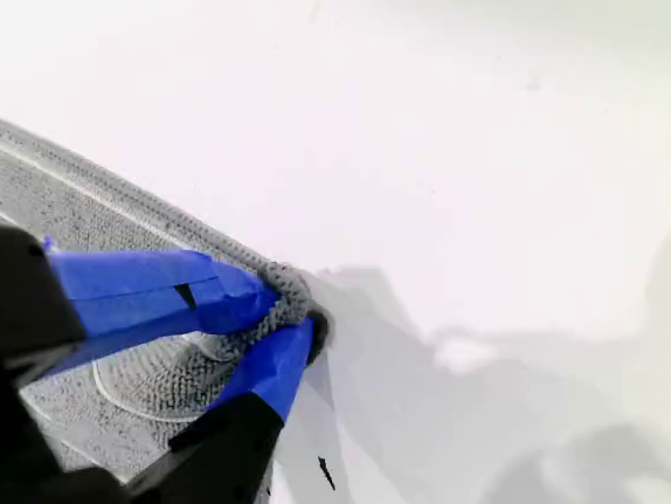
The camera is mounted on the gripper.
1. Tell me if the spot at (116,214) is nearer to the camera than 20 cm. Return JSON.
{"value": true}
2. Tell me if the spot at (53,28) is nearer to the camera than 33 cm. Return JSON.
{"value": true}
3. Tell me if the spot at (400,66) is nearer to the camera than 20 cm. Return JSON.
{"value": true}
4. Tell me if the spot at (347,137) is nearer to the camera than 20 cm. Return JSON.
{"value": true}
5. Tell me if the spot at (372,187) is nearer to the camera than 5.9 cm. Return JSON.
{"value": false}
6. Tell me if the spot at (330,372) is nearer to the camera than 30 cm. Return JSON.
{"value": true}
